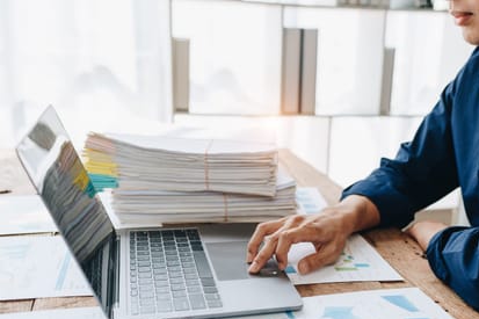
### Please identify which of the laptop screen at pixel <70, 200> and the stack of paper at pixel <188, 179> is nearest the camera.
The laptop screen

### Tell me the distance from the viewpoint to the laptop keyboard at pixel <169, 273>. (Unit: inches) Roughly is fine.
41 inches

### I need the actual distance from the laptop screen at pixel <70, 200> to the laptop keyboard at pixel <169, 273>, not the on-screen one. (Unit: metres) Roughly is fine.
0.14 metres

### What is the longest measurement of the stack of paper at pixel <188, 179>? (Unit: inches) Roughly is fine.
11 inches

